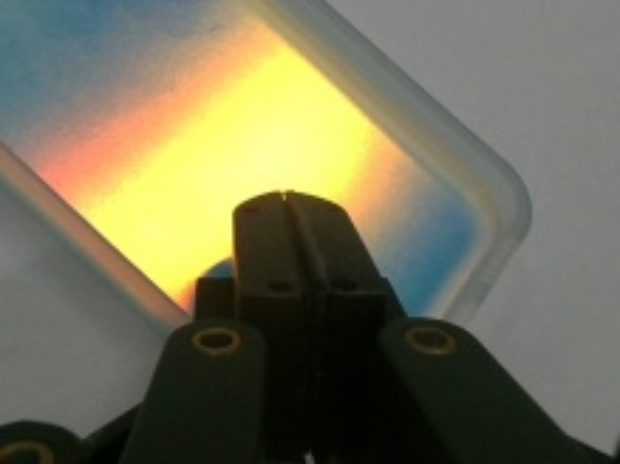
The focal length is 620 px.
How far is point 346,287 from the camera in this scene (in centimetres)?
8.3

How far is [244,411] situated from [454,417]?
2.1cm

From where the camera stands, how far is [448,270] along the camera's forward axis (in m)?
0.133

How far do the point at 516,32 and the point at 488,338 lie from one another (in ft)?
0.274

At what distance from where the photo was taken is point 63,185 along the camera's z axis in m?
0.108

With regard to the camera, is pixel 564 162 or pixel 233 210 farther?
pixel 564 162

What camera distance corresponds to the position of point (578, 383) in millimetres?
135

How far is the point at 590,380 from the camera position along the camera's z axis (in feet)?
0.447

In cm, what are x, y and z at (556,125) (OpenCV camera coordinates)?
(5.9, -2.6, 16.0)

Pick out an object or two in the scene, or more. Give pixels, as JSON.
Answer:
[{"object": "clear plastic phone case", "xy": [117, 111]}]

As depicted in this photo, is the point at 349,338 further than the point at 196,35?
No

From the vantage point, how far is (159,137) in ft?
0.391

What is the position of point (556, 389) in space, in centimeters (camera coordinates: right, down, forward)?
(4.9, 3.2, 13.3)

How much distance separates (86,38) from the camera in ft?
0.398

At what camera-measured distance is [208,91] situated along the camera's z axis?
127 millimetres

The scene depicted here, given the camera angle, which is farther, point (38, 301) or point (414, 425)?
point (38, 301)

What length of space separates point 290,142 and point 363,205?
20 mm

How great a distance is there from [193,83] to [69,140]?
29 mm
